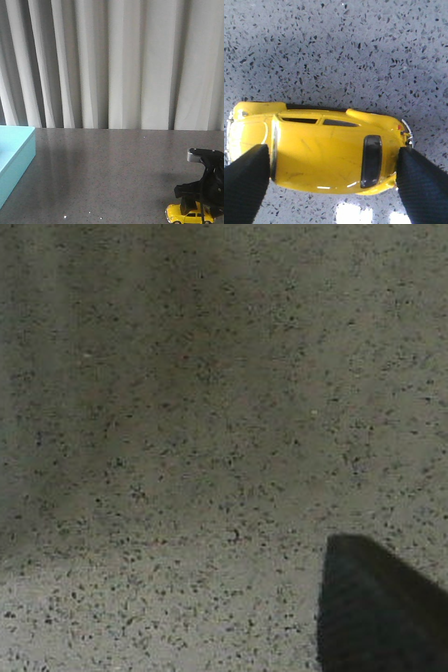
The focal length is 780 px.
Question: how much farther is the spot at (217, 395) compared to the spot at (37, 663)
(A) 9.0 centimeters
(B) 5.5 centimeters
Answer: (A)

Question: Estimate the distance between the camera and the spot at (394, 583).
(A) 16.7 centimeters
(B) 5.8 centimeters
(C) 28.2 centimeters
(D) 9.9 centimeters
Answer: (D)

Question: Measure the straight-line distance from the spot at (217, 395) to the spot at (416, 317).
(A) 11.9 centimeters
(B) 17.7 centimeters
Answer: (A)

